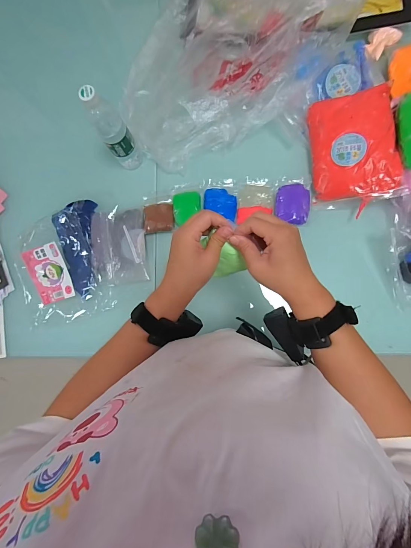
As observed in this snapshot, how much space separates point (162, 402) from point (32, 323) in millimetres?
637

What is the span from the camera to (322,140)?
617mm

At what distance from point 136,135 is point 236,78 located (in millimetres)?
285

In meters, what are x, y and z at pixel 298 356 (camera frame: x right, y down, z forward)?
(0.123, 0.110, 0.361)

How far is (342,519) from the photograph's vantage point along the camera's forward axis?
0.142m

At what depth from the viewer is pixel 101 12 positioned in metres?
1.875

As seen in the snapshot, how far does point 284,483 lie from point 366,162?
0.635 metres

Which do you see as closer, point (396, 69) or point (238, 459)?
point (238, 459)

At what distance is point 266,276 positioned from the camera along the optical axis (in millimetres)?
326

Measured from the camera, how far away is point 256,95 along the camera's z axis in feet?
2.088

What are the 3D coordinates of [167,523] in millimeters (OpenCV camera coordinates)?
(-21, 136, 148)

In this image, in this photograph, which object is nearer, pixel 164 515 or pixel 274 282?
pixel 164 515

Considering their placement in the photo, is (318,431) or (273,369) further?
(273,369)

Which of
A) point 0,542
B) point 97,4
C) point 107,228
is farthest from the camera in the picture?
point 97,4

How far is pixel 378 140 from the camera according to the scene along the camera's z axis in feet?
1.874

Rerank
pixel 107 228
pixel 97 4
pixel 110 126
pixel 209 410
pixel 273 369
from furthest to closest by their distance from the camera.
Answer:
pixel 97 4, pixel 107 228, pixel 110 126, pixel 273 369, pixel 209 410

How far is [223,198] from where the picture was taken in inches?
26.13

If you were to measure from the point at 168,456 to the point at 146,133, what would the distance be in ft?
2.284

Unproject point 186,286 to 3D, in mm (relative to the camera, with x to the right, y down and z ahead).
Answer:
(-24, 16, 337)

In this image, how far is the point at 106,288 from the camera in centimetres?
66.6

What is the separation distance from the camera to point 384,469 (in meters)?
0.190

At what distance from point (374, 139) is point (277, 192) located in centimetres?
21.8

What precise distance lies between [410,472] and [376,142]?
58.9cm
